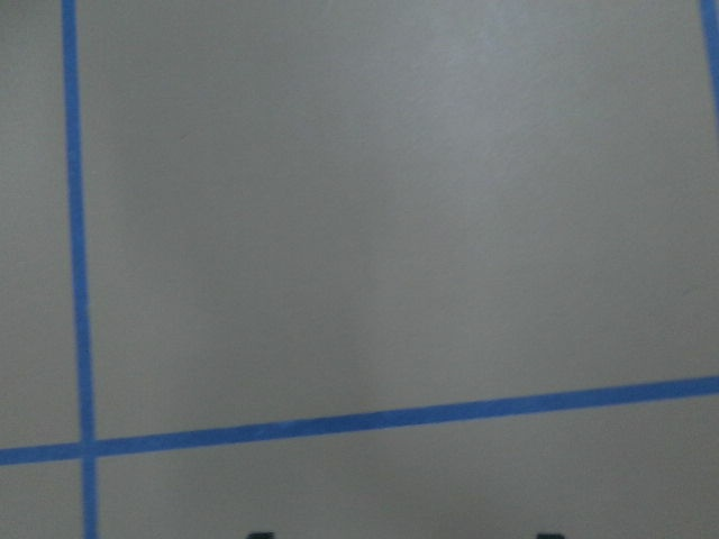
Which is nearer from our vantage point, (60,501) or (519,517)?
(519,517)

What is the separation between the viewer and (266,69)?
13.18 inches

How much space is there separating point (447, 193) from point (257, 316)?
0.139 m

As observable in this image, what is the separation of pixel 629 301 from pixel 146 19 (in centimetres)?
35.3

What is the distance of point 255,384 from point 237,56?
0.210 meters

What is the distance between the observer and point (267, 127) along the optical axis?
33.1 cm

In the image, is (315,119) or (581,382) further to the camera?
(315,119)

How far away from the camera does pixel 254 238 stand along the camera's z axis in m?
0.325

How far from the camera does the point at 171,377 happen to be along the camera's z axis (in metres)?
0.320

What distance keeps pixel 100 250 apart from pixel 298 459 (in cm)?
18.1

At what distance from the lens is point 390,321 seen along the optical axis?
0.313 metres

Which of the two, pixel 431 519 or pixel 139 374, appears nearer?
pixel 431 519

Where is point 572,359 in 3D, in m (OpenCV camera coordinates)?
(0.124, 0.054, 0.302)

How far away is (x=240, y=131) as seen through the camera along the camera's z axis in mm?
333

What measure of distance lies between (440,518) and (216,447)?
140 millimetres

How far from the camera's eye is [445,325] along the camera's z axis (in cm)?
31.0

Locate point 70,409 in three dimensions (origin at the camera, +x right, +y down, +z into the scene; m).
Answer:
(-0.181, 0.089, 0.324)

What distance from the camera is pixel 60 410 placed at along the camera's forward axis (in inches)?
12.78

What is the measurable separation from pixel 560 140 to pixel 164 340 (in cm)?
27.2

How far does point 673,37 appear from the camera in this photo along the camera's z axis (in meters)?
0.313

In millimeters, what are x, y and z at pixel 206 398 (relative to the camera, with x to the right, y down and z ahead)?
(-94, 80, 317)
